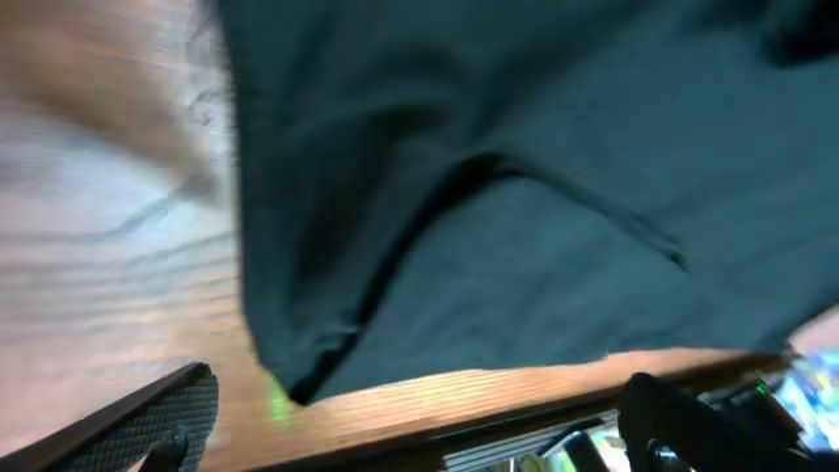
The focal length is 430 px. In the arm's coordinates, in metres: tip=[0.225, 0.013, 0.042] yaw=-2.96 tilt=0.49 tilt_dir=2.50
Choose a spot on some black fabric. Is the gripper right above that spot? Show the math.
Black fabric: at (540, 169)
Where the gripper would land: (362, 233)
Offset right in the image: about 0.061 m
Offset up in the image: about 0.007 m
Image right, in the arm's axes = (cos(yaw), sin(yaw)) = (cos(-2.96), sin(-2.96)) = (-0.984, -0.181)
Image up, in the arm's axes = (-sin(yaw), cos(yaw)) = (0.181, -0.984)
Move = offset right * image right + offset up * image up = 0.061 * (-0.984, -0.181) + 0.007 * (0.181, -0.984) = (-0.059, -0.018) m
New position = tip + move = (0.225, 0.013) + (-0.059, -0.018) = (0.166, -0.005) m
Length of the move = sqrt((-0.059)^2 + (-0.018)^2) = 0.062 m
Lined up (within 0.02 m)? 0.062 >= 0.02, so no
